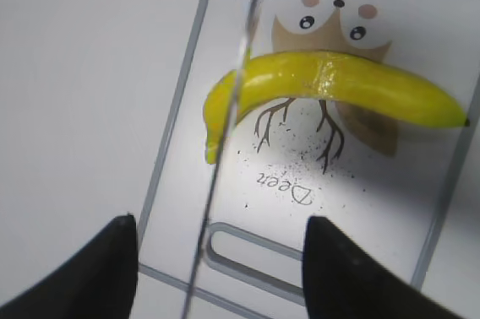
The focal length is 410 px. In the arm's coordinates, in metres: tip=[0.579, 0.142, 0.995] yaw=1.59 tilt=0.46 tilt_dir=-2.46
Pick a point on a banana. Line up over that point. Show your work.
Banana: pixel (336, 87)
Spot straight below the gripper: (295, 178)
Error right in the picture ≈ 0.030 m
Error up in the picture ≈ 0.068 m
Picture right, in the arm's axes = (cos(yaw), sin(yaw)) = (cos(1.59), sin(1.59)) = (-0.019, 1.000)
Picture up, in the arm's axes = (-sin(yaw), cos(yaw)) = (-1.000, -0.019)
Move = error right × picture right + error up × picture up = 0.030 × (-0.019, 1.000) + 0.068 × (-1.000, -0.019) = (-0.069, 0.029) m
New position = tip + move = (0.579, 0.142) + (-0.069, 0.029) = (0.510, 0.171) m
Distance to move = √((-0.069)² + 0.029²) = 0.075 m
Lined up to begin with (within 0.02 m)? 0.075 ≥ 0.02, so no
